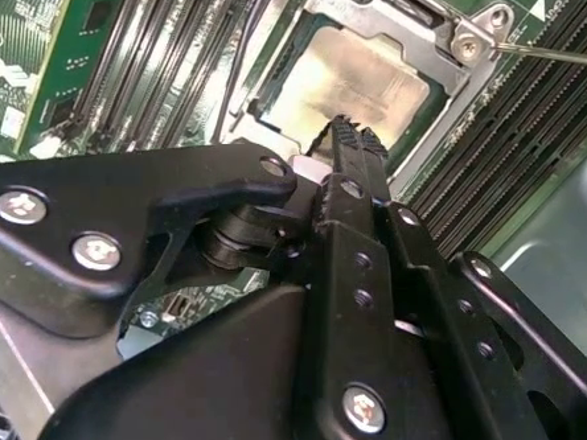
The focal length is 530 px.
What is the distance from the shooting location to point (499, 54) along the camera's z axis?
16.5 centimetres

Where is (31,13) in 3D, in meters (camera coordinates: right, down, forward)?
(-0.084, -0.066, 0.164)

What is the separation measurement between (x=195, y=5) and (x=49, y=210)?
109 mm

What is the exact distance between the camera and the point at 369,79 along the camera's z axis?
167 millimetres

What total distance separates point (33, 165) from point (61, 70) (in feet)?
0.27

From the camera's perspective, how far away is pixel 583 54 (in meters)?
0.15

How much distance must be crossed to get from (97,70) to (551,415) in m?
0.16

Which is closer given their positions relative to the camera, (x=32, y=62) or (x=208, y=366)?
(x=208, y=366)

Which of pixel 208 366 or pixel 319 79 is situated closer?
pixel 208 366

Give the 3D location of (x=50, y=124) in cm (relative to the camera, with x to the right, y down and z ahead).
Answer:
(-7.5, -3.0, 16.2)

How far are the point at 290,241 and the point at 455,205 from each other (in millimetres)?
107

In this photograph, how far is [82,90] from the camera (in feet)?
0.55

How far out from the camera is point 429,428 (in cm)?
7.4

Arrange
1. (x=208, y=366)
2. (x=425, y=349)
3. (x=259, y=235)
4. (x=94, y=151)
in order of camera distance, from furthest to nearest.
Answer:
(x=94, y=151)
(x=259, y=235)
(x=425, y=349)
(x=208, y=366)

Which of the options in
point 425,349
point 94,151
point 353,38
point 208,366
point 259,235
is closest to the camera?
point 208,366

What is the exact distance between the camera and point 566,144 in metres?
0.18

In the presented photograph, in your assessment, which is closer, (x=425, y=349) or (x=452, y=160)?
(x=425, y=349)

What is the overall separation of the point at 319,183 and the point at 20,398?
81 mm

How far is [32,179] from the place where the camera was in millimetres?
76

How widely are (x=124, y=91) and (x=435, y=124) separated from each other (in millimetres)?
107

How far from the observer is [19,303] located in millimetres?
68

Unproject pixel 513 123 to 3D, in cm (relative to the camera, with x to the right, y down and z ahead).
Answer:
(7.8, -3.4, 18.0)

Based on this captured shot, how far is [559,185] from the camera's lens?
19.7 centimetres
